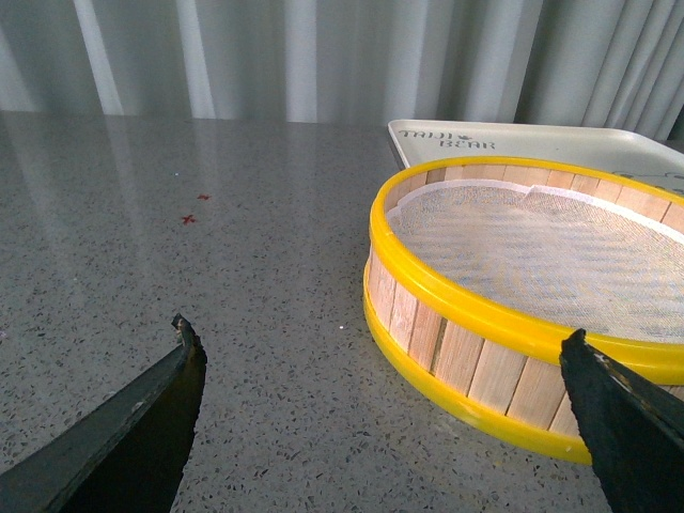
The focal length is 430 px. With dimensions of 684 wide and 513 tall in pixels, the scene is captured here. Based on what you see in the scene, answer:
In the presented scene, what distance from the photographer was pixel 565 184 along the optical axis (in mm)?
332

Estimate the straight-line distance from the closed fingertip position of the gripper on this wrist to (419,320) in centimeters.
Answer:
10.5

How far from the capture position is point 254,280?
295 millimetres

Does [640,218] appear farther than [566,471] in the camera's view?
Yes

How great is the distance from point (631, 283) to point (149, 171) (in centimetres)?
45.1

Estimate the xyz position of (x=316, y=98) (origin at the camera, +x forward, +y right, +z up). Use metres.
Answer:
(0.646, -0.038, 0.250)

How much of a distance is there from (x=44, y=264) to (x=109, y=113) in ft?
1.489

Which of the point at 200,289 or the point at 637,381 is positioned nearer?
the point at 637,381

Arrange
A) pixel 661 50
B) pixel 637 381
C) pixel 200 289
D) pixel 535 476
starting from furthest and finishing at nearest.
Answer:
pixel 661 50 → pixel 200 289 → pixel 535 476 → pixel 637 381

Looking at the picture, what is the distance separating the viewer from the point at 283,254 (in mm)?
325

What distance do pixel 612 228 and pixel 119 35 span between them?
0.661 m

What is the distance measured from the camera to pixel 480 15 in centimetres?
60.5

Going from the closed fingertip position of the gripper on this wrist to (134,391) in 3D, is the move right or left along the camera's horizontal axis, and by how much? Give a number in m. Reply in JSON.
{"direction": "left", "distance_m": 0.047}

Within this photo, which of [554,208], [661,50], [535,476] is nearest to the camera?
[535,476]

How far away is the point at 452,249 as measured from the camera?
288mm

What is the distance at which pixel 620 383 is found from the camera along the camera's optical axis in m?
0.081

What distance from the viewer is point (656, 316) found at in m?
0.234

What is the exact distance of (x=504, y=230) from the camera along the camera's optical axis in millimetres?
313

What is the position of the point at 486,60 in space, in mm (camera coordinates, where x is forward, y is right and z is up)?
(628, 215, 301)

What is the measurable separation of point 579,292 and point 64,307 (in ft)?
1.027

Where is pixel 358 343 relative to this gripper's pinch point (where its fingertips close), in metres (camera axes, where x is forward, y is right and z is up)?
(0.145, 0.001, -0.025)

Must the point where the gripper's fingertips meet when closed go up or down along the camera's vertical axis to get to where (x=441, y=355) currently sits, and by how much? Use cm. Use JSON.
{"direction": "down", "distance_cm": 2.1}

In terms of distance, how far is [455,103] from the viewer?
0.685 m

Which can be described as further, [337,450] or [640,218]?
[640,218]

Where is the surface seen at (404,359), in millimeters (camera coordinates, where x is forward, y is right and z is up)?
(220, 32, -50)

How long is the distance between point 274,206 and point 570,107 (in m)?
0.532

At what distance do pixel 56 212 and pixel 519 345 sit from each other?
388mm
